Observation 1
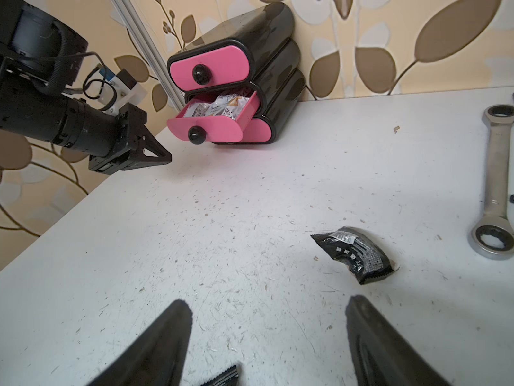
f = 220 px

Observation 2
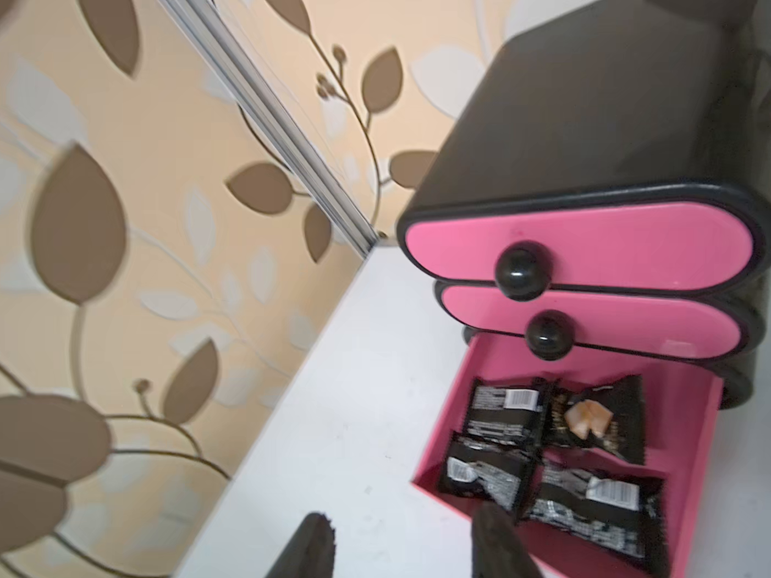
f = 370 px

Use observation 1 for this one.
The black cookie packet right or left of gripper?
right
